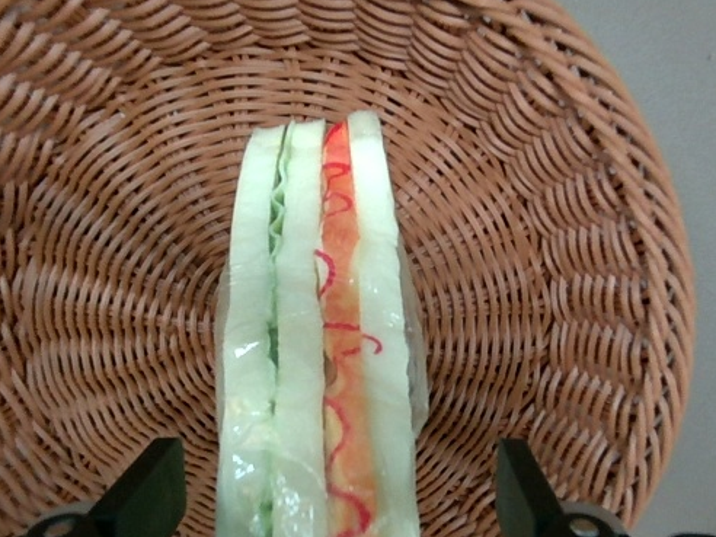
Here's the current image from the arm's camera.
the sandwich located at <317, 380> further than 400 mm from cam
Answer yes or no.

no

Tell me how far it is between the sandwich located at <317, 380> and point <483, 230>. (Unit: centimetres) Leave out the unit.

11.1

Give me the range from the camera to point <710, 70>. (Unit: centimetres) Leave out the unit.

22.6

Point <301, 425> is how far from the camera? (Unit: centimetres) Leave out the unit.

14.0

